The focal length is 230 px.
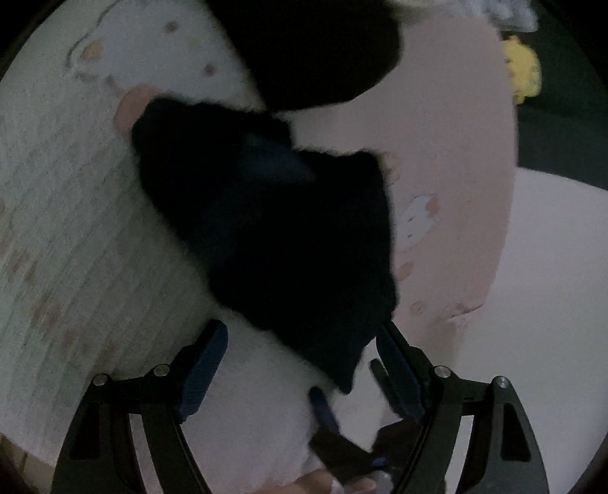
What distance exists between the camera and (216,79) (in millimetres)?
106

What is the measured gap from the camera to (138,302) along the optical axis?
2.99 inches

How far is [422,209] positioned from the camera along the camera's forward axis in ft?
1.436

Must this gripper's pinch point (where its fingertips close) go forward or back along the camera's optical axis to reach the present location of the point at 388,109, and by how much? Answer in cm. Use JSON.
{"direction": "forward", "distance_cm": 17.0}

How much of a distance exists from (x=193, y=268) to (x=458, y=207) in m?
0.558

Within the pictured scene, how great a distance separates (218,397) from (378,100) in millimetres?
410

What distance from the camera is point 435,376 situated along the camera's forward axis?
0.069 metres

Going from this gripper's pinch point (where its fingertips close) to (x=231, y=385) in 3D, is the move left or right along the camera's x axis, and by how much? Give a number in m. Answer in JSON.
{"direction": "left", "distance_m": 0.041}

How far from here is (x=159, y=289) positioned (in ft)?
0.279

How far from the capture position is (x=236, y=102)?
0.403 feet

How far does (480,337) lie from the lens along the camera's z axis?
0.670 meters

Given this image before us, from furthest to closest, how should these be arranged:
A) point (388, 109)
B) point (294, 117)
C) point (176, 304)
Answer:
point (388, 109) > point (294, 117) > point (176, 304)

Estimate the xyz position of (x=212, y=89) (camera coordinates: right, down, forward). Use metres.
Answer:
(-0.053, -0.101, 0.105)

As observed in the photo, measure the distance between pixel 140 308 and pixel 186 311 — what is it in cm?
2.4

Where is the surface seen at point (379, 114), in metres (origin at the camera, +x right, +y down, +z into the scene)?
(0.123, -0.228, 0.303)

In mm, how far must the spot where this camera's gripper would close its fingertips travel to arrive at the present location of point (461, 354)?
886

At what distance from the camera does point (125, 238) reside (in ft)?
0.232

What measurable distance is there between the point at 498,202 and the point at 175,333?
0.696 meters

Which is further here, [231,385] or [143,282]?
[231,385]

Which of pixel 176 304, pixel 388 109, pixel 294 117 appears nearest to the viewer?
pixel 176 304

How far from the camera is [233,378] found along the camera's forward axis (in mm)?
120

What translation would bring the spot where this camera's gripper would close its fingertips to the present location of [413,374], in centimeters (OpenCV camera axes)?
(4.3, 1.0, -5.7)

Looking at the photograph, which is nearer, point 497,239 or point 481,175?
point 481,175

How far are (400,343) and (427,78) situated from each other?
42.0 cm

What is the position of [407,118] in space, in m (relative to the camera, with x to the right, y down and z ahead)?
(0.179, -0.238, 0.314)

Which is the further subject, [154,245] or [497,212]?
[497,212]
